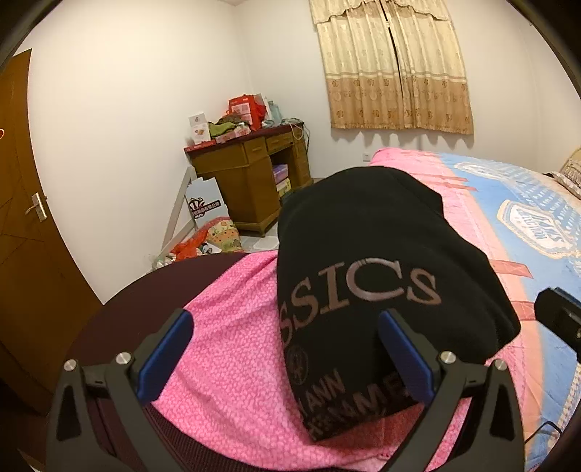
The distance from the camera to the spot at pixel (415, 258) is 0.151 m.
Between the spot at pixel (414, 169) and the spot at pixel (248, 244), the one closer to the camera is the spot at pixel (414, 169).
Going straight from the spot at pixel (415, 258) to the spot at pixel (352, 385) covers 0.105 m.
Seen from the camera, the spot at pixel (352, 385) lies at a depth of 0.104 m.
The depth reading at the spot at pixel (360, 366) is 0.107 m.
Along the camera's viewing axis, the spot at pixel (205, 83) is 1.546 m out.
